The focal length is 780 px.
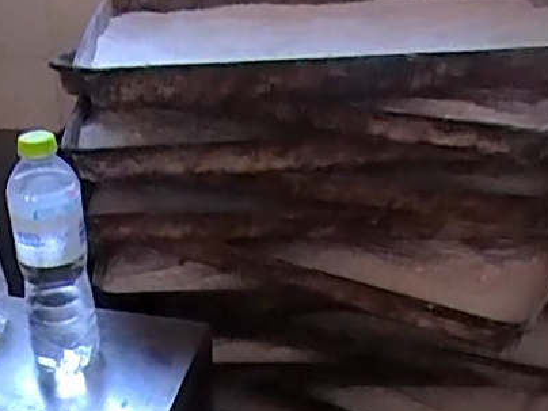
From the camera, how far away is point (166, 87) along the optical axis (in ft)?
2.475

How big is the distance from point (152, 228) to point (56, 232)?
23.2 centimetres

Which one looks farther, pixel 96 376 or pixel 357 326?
pixel 357 326

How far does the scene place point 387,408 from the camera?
92.2 centimetres

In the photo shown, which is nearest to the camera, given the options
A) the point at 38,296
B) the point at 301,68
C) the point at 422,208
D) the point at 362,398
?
the point at 38,296

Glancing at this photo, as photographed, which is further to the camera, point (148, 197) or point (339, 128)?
point (148, 197)

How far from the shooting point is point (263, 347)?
0.964 m

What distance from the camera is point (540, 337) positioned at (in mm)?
946

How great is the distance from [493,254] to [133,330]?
421 millimetres

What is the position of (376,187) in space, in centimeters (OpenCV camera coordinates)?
(10.8, -1.9, 84.2)

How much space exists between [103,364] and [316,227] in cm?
28.9

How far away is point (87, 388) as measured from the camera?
728 mm

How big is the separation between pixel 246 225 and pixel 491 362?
0.987 ft

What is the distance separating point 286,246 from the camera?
2.985ft

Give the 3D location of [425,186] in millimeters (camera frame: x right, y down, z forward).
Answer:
(158, -20, 842)

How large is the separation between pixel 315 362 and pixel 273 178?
0.238m

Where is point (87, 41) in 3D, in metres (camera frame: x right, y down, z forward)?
(-0.210, -0.185, 0.857)

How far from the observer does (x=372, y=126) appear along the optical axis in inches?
31.35

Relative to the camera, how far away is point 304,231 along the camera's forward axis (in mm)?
902

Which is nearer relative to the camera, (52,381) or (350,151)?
(52,381)

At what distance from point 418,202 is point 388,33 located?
0.351 metres

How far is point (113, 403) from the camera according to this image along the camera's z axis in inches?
27.47

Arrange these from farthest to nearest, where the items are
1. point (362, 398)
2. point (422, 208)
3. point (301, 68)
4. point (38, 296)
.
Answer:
1. point (362, 398)
2. point (422, 208)
3. point (301, 68)
4. point (38, 296)
